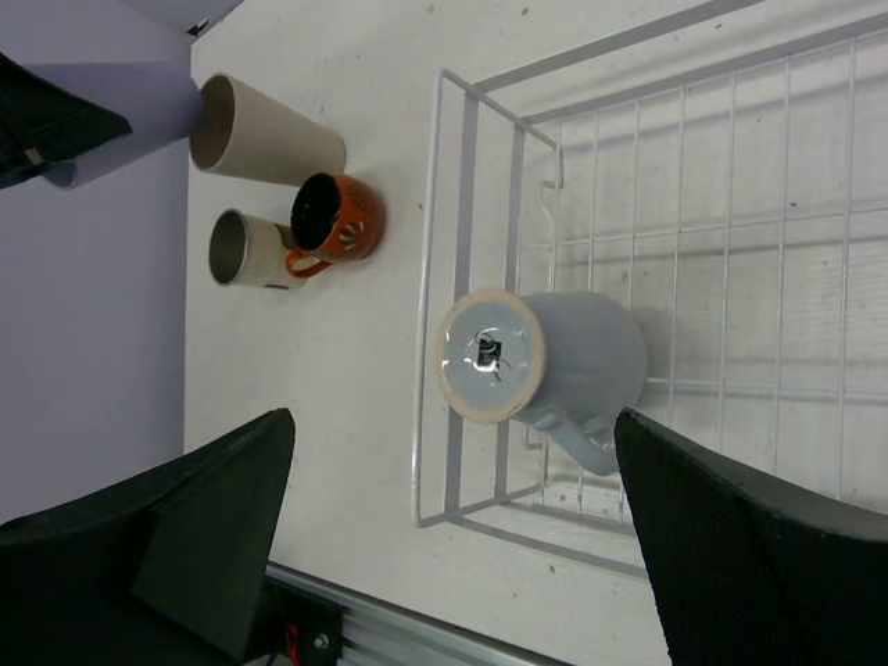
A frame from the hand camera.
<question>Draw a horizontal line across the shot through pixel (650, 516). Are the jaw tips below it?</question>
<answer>No</answer>
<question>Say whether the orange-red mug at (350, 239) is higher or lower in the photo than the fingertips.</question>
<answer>Higher</answer>
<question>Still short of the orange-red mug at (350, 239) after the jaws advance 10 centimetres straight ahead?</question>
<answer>Yes</answer>
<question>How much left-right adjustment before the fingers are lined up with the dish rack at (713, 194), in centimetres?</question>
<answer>Right by 16.1 centimetres</answer>
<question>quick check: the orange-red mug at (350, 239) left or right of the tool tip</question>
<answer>Left</answer>
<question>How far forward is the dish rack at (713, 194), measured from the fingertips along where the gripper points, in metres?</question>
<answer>0.202 metres</answer>
